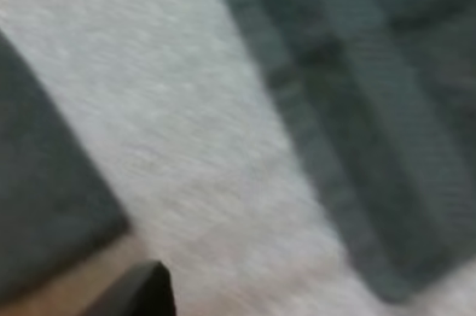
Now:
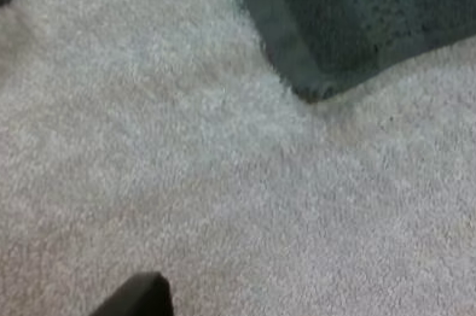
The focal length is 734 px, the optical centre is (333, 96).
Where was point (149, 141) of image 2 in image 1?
out of view
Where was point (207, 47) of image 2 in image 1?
[297, 258]
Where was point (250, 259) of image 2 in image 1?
out of view
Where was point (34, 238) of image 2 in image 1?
out of view
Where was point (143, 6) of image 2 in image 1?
[242, 225]
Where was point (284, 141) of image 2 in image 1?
out of view
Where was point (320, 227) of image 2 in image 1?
out of view
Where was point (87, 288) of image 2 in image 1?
out of view
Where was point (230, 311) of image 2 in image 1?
out of view
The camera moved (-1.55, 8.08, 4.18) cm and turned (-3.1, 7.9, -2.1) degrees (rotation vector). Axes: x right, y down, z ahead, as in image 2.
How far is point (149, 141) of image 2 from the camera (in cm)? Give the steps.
Same point in image 1: out of view, so can't triangulate
Depth by eye ~ 30.7 cm
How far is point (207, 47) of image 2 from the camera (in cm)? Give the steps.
Same point in image 1: (297, 258)
Lens distortion: small
Without the rotation = (297, 258) rotated by (3.1, -7.9, 2.1) degrees = (190, 216)
Shift in y = 216 - 47 = 169 px
Pixels from centre = 216 - 96 = 120 px
Depth = (focal length * move down - pixels from centre * move ahead) / shift = (734 * 8.08 - 120 * 4.18) / 169 = (5930.72 - 501.6) / 169 = 5429.12 / 169 = 32.1 cm
